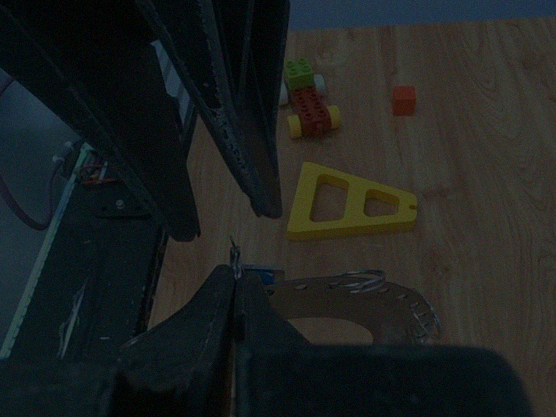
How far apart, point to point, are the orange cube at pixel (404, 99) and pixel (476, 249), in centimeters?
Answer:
20.5cm
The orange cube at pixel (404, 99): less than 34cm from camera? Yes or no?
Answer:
No
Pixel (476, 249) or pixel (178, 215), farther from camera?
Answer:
Pixel (476, 249)
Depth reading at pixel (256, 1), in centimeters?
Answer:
15.5cm
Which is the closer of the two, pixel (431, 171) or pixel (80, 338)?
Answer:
Pixel (80, 338)
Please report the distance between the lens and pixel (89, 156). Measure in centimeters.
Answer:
57.7cm
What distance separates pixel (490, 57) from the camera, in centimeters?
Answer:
63.3cm
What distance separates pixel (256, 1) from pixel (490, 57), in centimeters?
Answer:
57.4cm
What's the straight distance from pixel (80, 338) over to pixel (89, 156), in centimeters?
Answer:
24.9cm
